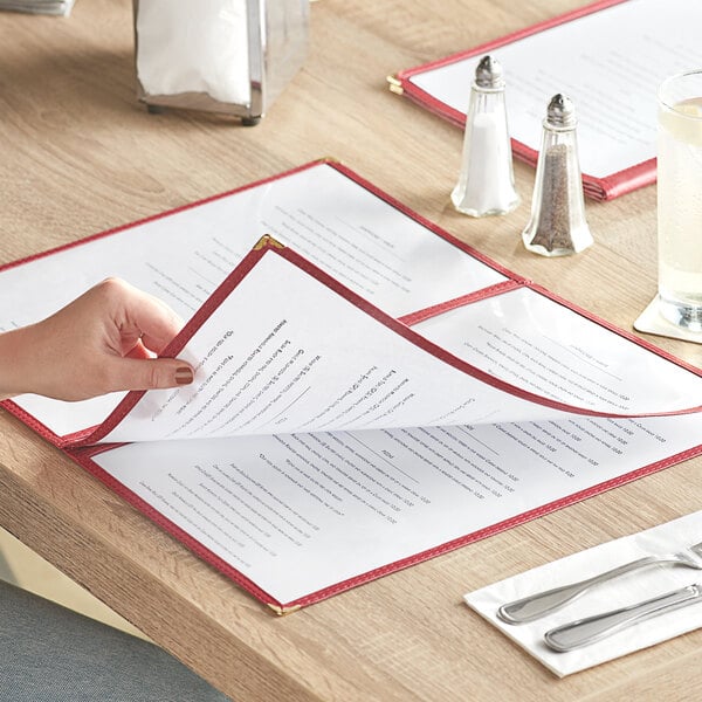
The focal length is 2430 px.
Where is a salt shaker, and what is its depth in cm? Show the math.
Position in the image: (486, 149)
Edge pixels: (483, 215), (488, 56)
Span in pixels = sqrt((488 - 483)^2 + (215 - 56)^2) = 159 px
Physical span ≈ 9.2 cm
Distance from the camera = focal length * physical span / span in pixels = 2430 * 9.2 / 159 = 140.6 cm
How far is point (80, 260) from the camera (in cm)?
138.7
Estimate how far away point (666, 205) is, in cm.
127.7
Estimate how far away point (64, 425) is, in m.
1.24
